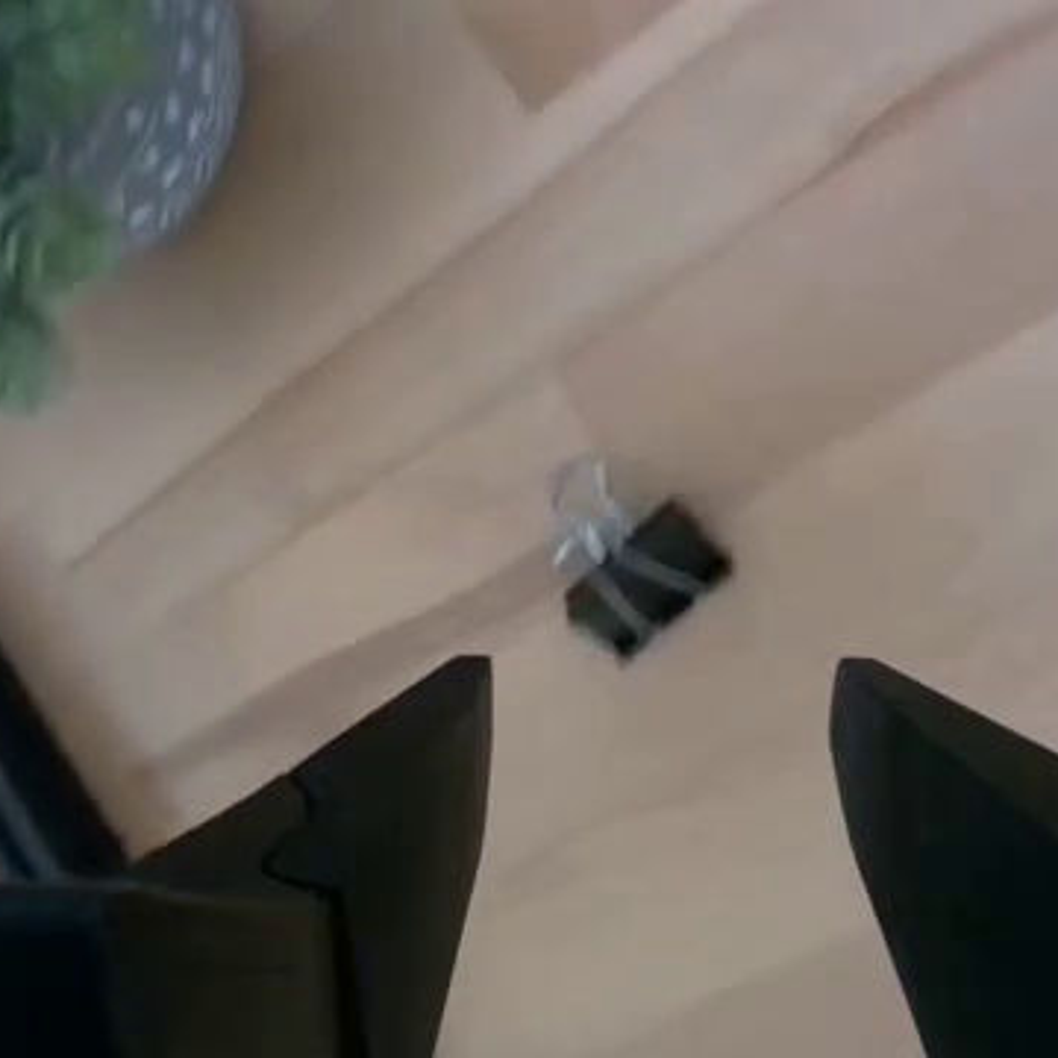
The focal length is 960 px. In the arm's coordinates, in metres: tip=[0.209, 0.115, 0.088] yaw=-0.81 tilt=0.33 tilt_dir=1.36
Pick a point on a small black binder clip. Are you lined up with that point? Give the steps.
Small black binder clip: pixel (645, 562)
Where the gripper would land: (685, 596)
Gap right in the picture ~ -0.008 m
Gap up in the picture ~ 0.008 m
Picture right, in the arm's axes = (cos(yaw), sin(yaw)) = (cos(-0.81), sin(-0.81)) = (0.689, -0.724)
Picture up, in the arm's axes = (-sin(yaw), cos(yaw)) = (0.724, 0.689)
Move = gap right * picture right + gap up * picture up = -0.008 * (0.689, -0.724) + 0.008 * (0.724, 0.689) = (0.000, 0.011) m
Target = tip + move = (0.209, 0.115) + (0.000, 0.011) = (0.209, 0.126) m
Distance to move = sqrt(0.000**2 + 0.011**2) = 0.011 m
Lined up (within 0.02 m)? 0.011 < 0.02, so yes
